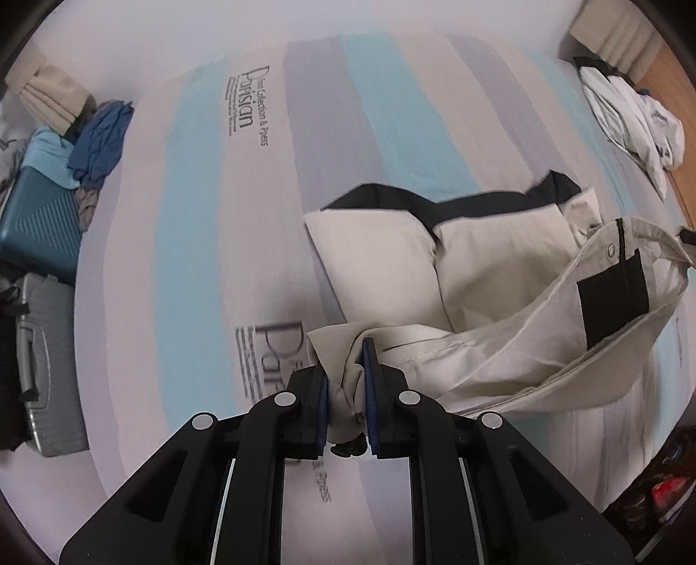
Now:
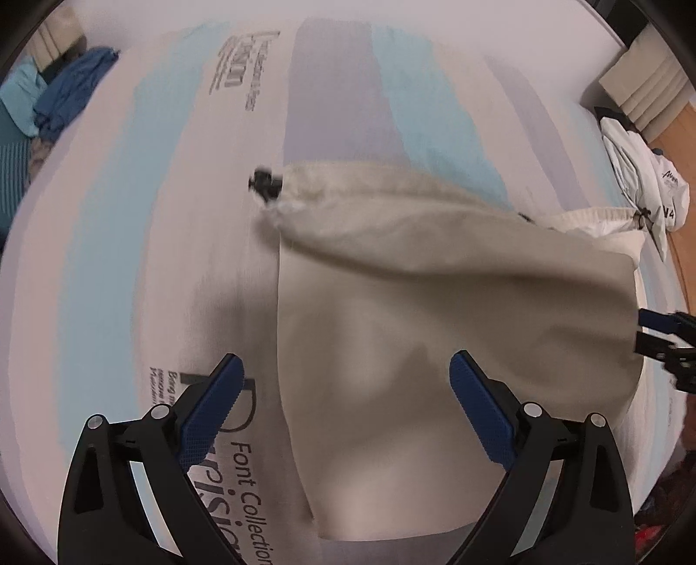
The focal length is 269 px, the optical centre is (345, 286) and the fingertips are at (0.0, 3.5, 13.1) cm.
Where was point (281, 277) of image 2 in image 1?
[325, 262]
